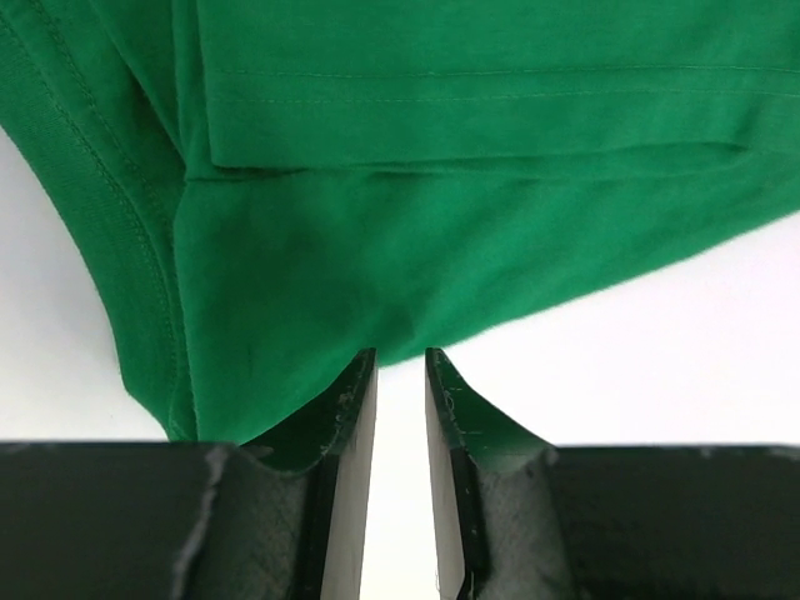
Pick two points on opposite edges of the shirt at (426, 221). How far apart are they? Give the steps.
Physical size: about 23.6 cm
Endpoints: (64, 221), (773, 221)
Size in pixels = 773 - 64 = 709 px
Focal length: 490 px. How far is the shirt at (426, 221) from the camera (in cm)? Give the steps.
Depth = focal length * physical size / size in pixels = 490 * 23.6 / 709 = 16.3 cm
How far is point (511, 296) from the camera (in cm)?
17.4
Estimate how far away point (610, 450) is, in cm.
3.4
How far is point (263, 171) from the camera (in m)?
0.13
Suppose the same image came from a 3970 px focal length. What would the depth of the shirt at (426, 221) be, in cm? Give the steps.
Depth = focal length * physical size / size in pixels = 3970 * 23.6 / 709 = 132.1 cm
